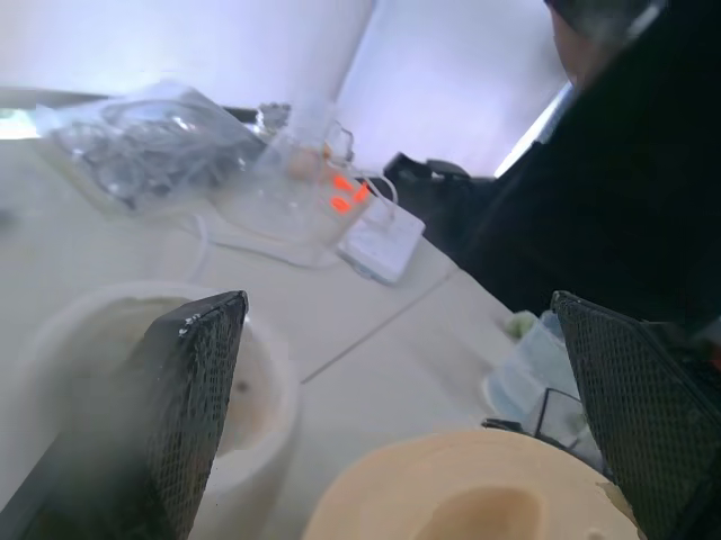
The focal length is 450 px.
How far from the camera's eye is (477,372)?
0.517 metres

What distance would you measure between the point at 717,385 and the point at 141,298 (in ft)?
0.639

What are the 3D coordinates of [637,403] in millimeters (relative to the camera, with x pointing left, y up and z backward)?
(-46, -22, -73)

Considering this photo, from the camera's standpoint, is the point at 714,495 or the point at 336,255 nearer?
the point at 714,495

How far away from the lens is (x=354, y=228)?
57.5 centimetres

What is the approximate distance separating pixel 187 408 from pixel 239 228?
1.467 ft

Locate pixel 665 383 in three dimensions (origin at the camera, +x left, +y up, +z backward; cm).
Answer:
(-4.7, -1.7, -6.7)

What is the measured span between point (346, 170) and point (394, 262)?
8.71 inches

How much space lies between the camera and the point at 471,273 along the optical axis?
818 millimetres

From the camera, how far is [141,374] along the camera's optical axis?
0.061m

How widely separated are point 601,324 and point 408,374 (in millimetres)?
386

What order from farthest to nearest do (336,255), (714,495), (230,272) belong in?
(336,255), (230,272), (714,495)

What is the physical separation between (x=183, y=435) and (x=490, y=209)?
802 mm

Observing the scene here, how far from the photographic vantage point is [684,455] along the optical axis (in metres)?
0.062

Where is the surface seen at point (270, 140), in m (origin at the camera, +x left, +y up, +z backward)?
(0.103, 0.154, -0.516)

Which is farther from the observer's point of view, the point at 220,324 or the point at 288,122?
the point at 288,122

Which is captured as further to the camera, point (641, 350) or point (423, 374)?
point (423, 374)

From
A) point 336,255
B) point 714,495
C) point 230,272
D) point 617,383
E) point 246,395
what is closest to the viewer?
point 714,495

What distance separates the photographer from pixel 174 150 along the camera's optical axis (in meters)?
0.482

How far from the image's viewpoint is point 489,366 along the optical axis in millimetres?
538

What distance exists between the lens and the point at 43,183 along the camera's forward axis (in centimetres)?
40.7

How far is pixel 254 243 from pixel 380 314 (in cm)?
16.2

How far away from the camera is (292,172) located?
1.742ft
